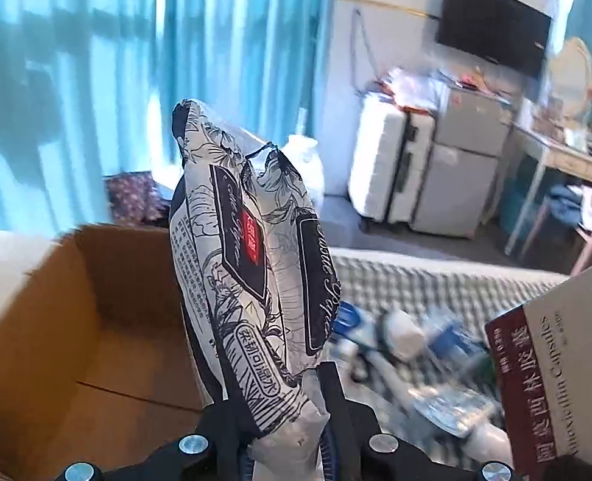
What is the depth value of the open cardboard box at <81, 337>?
37.3 centimeters
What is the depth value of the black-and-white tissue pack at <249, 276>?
9.3 centimeters
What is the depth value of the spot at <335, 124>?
203.6 centimeters
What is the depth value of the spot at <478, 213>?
190.9 centimeters
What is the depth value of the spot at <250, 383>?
8.1 centimeters
